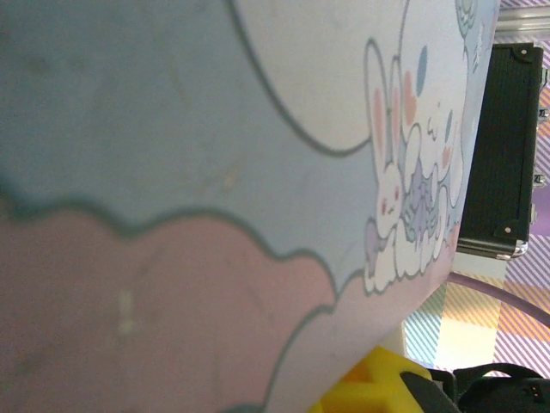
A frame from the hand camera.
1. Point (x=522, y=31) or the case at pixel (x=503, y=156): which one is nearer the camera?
the case at pixel (x=503, y=156)
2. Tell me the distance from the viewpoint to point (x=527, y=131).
around 42.1 cm
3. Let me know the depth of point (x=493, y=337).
around 58.4 cm
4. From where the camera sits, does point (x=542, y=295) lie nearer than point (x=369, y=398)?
nope
